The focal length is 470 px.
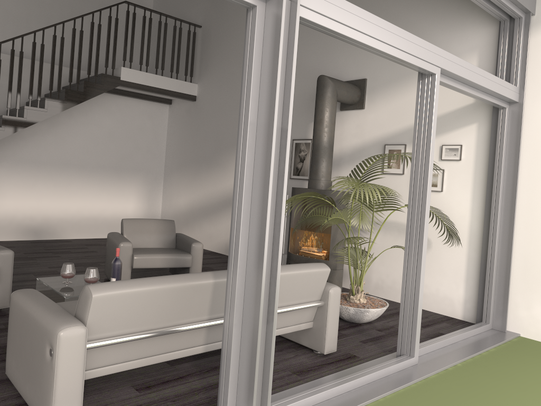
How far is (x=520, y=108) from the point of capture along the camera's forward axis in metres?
4.46

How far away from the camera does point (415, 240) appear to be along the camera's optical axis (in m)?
3.48

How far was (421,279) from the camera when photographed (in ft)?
11.3

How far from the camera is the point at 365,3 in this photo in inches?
236

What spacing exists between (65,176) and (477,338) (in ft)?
22.8

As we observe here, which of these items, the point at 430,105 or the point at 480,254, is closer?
the point at 430,105

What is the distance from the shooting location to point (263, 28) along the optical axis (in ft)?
7.83

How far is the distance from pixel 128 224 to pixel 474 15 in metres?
4.52

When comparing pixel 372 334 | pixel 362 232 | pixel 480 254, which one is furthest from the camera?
pixel 362 232

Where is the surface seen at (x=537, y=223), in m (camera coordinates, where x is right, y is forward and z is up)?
(2.51, 4.39, -0.37)

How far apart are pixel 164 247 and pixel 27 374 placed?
10.9ft

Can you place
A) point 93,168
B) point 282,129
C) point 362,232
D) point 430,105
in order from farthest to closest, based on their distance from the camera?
1. point 93,168
2. point 362,232
3. point 430,105
4. point 282,129

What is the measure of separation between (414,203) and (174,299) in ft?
6.27

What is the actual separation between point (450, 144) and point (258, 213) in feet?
11.2

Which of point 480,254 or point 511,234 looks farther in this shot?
point 480,254

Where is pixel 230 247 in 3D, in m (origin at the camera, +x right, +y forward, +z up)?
(-0.22, 2.51, -0.33)

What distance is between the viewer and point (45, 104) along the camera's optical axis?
700 centimetres

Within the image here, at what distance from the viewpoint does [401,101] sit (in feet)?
18.2

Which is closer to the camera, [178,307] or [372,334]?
[178,307]

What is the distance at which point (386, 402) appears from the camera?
9.38 ft

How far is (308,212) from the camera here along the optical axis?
17.0 ft

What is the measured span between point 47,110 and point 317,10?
5763 millimetres

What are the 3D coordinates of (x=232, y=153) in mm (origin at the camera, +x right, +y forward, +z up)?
(-646, 7890, 527)
